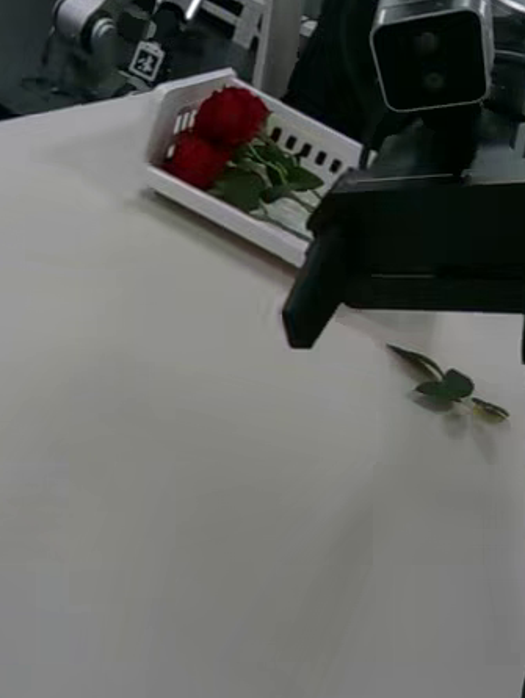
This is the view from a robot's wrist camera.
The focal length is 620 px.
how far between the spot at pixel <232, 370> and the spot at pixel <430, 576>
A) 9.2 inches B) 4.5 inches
A
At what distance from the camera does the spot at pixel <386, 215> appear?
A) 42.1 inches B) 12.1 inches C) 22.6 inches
B
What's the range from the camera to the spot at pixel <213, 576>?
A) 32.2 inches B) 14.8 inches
B
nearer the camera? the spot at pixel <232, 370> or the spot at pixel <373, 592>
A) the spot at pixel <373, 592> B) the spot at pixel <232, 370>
A
